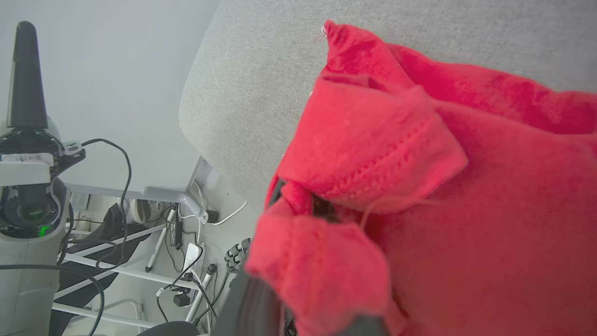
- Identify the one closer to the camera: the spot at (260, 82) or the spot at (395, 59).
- The spot at (395, 59)
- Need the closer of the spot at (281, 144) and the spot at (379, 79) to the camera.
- The spot at (379, 79)
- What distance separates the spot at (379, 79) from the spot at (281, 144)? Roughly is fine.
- ~0.14 metres
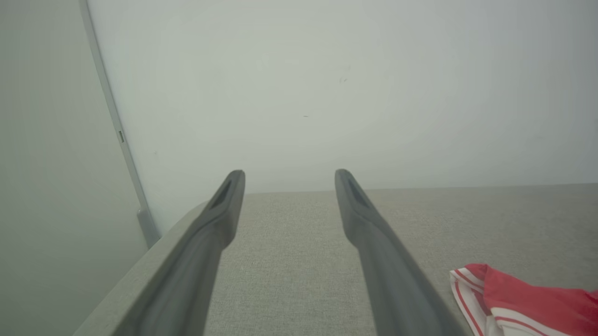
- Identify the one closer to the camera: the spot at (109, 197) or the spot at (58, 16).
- The spot at (58, 16)
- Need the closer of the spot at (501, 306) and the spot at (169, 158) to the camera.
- The spot at (501, 306)
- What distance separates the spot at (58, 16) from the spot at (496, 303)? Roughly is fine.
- ~0.98 metres
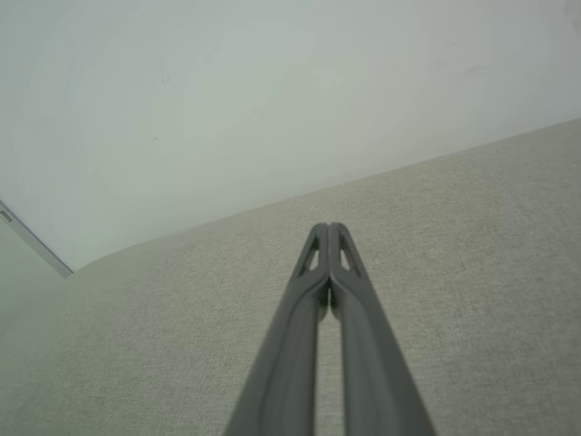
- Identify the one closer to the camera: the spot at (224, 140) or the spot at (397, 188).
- The spot at (397, 188)
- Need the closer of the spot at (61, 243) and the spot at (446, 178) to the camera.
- The spot at (446, 178)
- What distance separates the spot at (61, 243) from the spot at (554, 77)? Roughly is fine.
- ~1.31 metres
